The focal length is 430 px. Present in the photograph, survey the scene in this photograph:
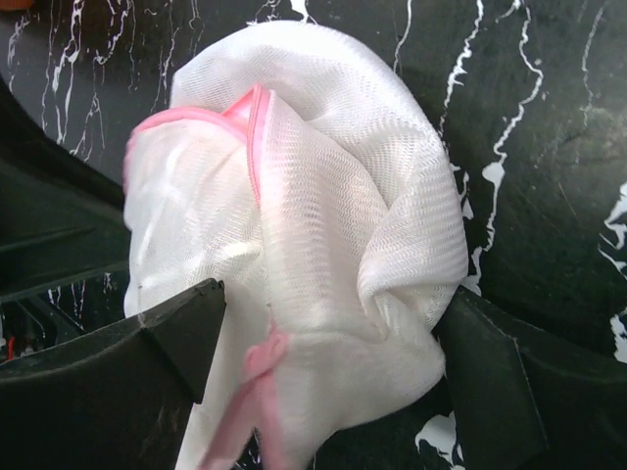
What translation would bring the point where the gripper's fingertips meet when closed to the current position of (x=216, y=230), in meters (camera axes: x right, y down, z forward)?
(-0.039, -0.021, 0.003)

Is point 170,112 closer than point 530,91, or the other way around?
point 530,91

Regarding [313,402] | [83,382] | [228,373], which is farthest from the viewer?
[228,373]

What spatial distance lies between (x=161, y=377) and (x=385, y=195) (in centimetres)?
8.1

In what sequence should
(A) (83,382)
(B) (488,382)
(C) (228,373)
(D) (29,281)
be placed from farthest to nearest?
(D) (29,281)
(C) (228,373)
(B) (488,382)
(A) (83,382)

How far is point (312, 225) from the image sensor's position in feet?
0.41

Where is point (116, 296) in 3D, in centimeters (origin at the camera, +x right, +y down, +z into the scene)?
(-13.7, 4.3, 30.7)

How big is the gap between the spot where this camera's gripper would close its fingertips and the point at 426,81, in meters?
0.08

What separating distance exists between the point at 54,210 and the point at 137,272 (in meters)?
0.06

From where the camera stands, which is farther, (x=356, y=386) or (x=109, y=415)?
(x=356, y=386)

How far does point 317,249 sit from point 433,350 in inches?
1.86

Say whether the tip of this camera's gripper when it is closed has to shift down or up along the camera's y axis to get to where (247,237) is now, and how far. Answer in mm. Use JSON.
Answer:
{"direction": "up", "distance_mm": 18}

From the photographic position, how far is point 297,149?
0.432 ft

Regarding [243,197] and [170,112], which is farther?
[170,112]

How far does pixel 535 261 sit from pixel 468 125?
0.05 meters

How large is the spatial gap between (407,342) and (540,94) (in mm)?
88

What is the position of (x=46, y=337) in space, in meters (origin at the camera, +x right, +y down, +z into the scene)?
(-0.233, 0.090, 0.390)

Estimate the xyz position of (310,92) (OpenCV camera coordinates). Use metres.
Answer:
(-0.001, -0.048, 0.145)

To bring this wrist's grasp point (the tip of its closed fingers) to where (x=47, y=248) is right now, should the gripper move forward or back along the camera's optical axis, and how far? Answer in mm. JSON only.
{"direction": "forward", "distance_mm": 58}

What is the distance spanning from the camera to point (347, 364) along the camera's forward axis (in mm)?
123

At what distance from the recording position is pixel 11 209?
19.4 centimetres

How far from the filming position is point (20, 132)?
0.22 meters

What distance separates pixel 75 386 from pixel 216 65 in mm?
127

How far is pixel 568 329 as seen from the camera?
4.89 inches

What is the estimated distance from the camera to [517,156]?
0.434 ft

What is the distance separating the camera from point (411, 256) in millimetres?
120

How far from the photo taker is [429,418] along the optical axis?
0.511 ft
